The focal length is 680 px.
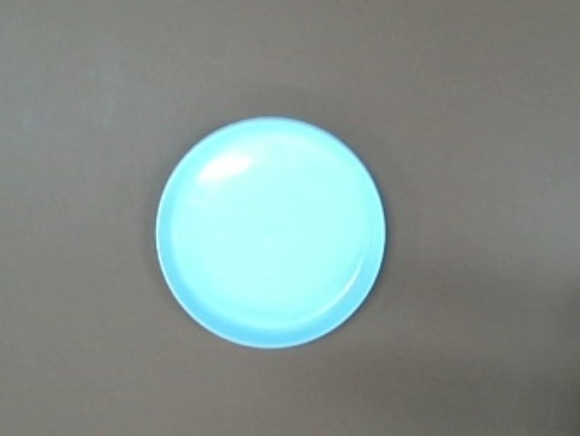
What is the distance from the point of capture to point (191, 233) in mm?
561

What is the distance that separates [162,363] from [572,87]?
41.6 cm

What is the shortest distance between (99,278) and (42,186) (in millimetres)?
90

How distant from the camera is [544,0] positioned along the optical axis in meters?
0.557

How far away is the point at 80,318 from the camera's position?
571 millimetres

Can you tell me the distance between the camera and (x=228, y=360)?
0.570 m

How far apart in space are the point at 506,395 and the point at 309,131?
0.281 metres

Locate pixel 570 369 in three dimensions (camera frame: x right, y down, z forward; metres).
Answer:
(0.242, 0.130, 0.567)

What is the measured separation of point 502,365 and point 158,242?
1.011ft

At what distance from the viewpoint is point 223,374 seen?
0.571 m

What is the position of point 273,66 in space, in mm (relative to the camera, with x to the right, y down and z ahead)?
(-13, -125, 562)

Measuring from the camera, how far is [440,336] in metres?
0.567

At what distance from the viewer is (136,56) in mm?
564

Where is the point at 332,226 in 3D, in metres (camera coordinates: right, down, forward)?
(0.036, 0.008, 0.560)

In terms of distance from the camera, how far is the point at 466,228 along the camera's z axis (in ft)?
1.850

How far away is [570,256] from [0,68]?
1.647ft

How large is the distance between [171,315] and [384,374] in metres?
0.188

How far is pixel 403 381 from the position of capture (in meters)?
0.569
